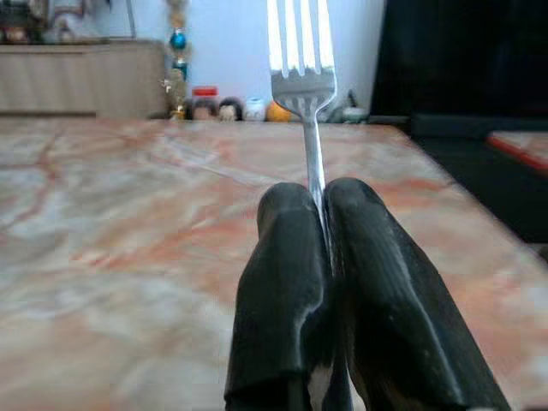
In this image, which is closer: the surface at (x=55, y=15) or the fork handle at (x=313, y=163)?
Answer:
It looks like the fork handle at (x=313, y=163) is nearer.
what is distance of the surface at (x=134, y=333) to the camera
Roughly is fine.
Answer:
It's about 24 centimetres away.
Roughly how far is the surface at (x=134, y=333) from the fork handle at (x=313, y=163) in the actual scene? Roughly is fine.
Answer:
About 20 centimetres, straight-line.
